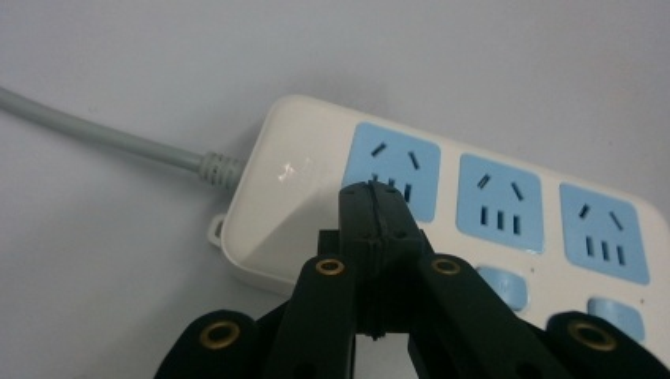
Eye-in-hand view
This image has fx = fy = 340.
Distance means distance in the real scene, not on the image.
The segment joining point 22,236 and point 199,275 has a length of 0.064 metres.
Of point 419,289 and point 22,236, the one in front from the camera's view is point 419,289.
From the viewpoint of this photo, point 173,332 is 0.118 metres away.
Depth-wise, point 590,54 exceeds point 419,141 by 0.091 metres.
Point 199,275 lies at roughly 0.127 metres from the camera.
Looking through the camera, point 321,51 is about 0.185 metres away.
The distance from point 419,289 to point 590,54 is 0.241 metres.
